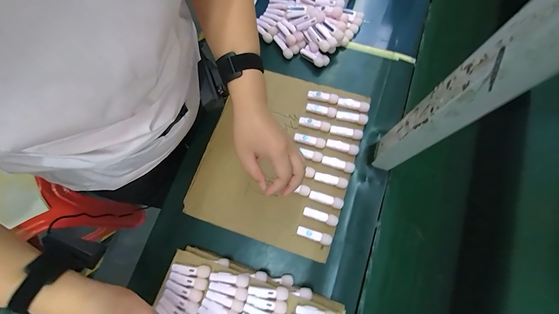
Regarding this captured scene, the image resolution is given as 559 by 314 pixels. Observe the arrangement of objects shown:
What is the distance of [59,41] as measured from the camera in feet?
0.612

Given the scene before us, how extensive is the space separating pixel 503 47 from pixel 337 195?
35.4cm

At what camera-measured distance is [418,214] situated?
512 mm

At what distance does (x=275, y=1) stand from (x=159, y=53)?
0.466m

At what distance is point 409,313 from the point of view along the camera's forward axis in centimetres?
46.7

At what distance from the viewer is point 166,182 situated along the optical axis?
0.602 meters

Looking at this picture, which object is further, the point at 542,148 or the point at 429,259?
the point at 542,148

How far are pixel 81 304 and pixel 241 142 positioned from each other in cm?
26.9

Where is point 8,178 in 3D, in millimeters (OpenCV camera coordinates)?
(-748, 60, 736)

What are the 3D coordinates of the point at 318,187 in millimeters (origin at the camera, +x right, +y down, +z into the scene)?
(76, 58, 519)

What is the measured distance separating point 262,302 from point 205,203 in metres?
0.214

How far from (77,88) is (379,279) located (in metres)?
0.517

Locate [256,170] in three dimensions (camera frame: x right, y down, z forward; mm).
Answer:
(-31, 18, 359)

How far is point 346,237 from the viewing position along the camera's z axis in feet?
1.657

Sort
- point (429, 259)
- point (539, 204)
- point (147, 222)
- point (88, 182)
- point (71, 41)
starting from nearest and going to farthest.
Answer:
point (71, 41)
point (88, 182)
point (429, 259)
point (539, 204)
point (147, 222)

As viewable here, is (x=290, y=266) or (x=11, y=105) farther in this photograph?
(x=290, y=266)

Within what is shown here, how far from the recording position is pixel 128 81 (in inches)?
10.02

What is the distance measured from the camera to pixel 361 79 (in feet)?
1.933

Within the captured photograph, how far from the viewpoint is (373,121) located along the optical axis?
21.39 inches

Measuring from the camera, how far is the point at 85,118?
0.242 metres

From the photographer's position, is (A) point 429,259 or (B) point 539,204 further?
(B) point 539,204

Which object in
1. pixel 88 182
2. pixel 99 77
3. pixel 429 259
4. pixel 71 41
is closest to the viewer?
pixel 71 41
